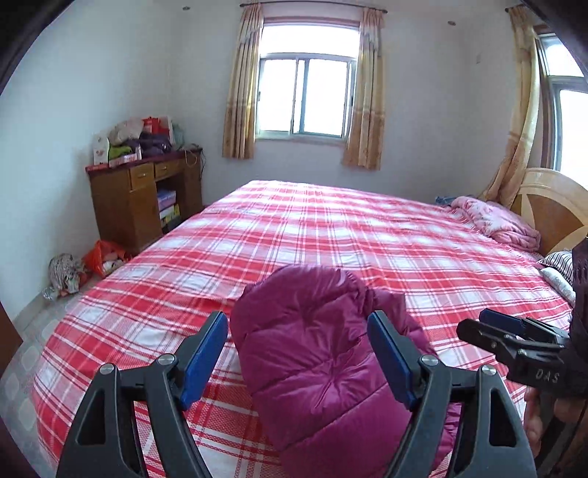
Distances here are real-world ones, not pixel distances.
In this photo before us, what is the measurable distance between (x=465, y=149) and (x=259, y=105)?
7.629ft

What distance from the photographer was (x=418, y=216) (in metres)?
1.047

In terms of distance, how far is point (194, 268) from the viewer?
474 mm

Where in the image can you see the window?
(307, 96)

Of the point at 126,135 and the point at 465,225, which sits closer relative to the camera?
the point at 465,225

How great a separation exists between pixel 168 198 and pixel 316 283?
6.748ft

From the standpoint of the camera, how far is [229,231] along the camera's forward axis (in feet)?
2.200

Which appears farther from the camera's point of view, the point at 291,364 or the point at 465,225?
the point at 465,225

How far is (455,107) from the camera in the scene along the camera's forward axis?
1.606 meters

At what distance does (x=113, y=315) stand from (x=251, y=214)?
615 millimetres

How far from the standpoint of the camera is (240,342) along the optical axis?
0.240 m

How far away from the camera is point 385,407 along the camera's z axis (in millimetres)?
154

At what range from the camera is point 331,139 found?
81.27 inches

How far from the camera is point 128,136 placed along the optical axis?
1323 millimetres

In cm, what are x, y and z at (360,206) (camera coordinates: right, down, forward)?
(31.6, -23.0, 107.9)

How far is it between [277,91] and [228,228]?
206.6 cm

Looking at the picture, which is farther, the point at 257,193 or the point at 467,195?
the point at 467,195

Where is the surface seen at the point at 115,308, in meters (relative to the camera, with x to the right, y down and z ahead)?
(-0.338, 0.104, 0.314)

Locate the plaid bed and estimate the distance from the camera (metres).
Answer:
(331, 228), 0.765 metres
